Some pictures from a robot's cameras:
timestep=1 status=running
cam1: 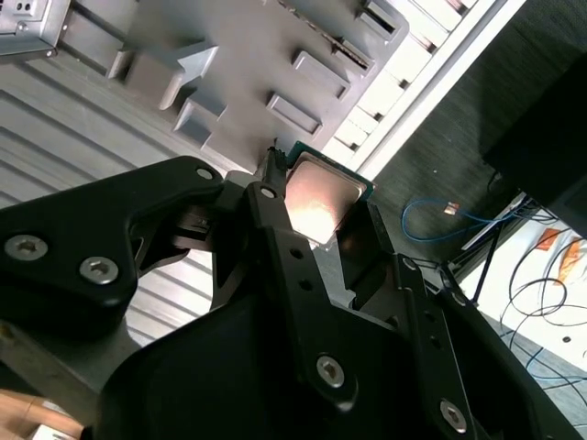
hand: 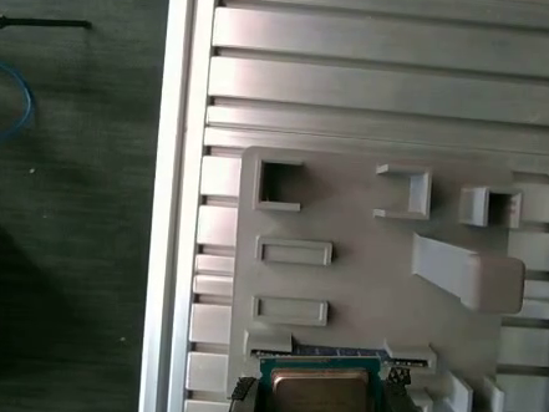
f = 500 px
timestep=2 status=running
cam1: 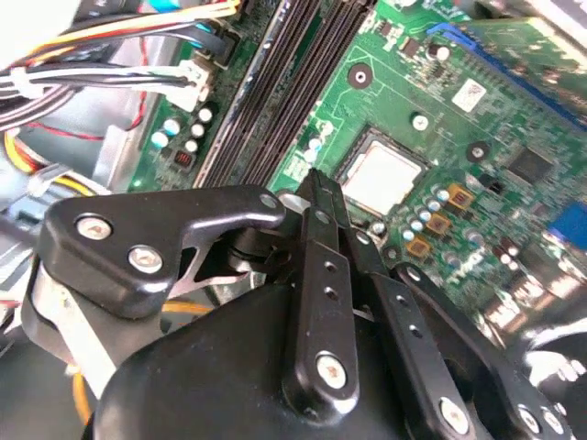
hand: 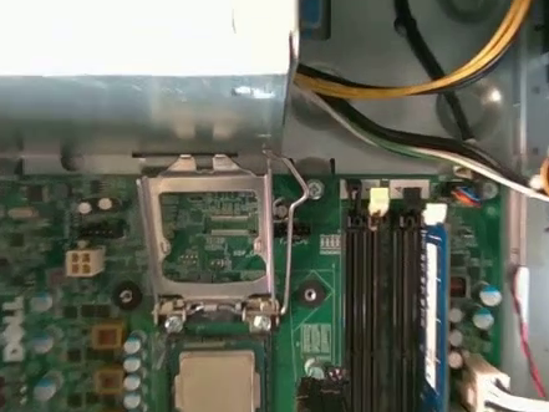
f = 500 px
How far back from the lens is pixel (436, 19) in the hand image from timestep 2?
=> Roughly 213 millimeters.
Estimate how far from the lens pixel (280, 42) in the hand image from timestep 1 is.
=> Roughly 395 millimeters.
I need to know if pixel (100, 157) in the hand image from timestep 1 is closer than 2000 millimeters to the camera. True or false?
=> True.
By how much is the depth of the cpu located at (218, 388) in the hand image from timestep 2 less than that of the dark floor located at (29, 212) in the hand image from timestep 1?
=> 1054 millimeters.
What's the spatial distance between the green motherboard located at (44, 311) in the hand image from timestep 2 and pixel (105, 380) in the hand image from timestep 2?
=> Roughly 38 millimeters.
